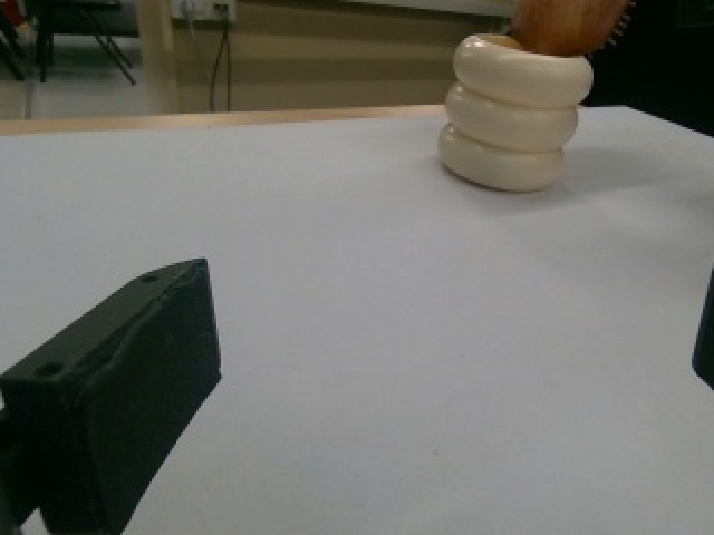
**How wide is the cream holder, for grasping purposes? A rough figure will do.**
about 10 cm

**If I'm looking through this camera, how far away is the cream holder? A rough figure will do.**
about 33 cm

